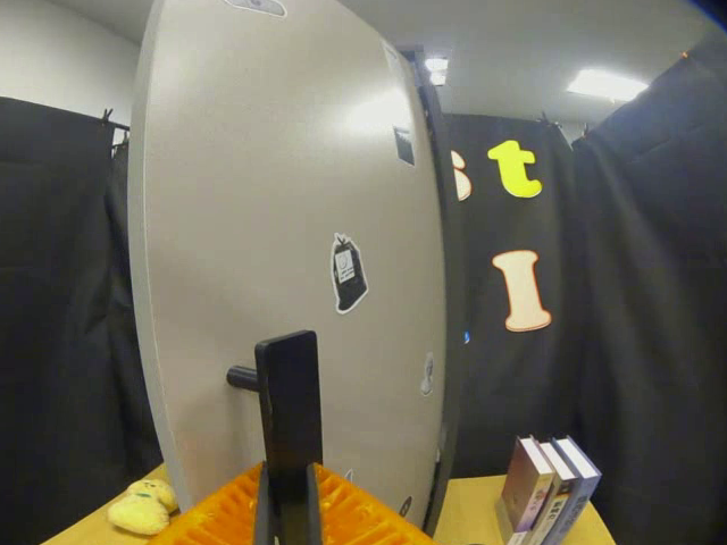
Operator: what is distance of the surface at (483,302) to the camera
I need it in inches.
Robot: That's 50.4 inches.
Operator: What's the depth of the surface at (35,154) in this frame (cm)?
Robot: I'd estimate 78.7 centimetres.
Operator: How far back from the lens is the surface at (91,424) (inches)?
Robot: 33.6 inches from the camera.
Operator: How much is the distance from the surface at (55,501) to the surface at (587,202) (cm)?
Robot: My estimate is 222.7 centimetres.
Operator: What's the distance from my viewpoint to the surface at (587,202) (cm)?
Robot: I'd estimate 124.0 centimetres.
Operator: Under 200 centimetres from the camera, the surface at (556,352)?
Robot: Yes
